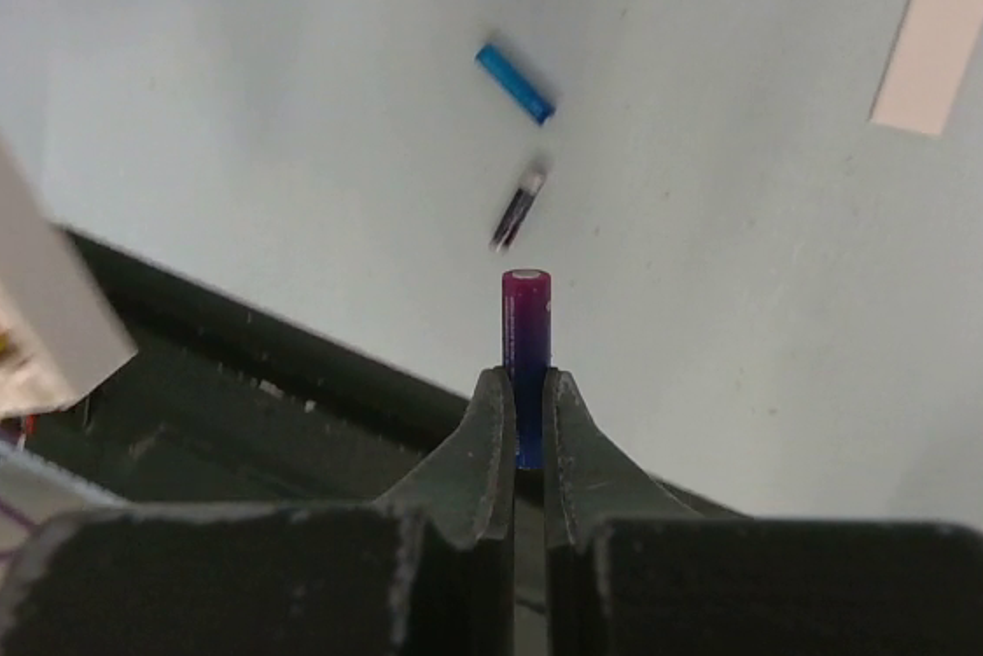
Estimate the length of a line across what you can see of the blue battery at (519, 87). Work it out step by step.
Actual span ≈ 4.3 cm
Edges: (482, 49), (549, 118)
Span in the image = √((549 − 482)² + (118 − 49)²) = 96 px
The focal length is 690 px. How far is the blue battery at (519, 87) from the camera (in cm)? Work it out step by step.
Depth = focal length × actual span / span in the image = 690 × 4.3 / 96 = 30.9 cm
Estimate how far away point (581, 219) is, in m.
0.323
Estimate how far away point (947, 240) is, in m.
0.289
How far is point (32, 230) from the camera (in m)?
0.139
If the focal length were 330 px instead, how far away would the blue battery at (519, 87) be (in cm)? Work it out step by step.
Depth = focal length × actual span / span in the image = 330 × 4.3 / 96 = 14.8 cm
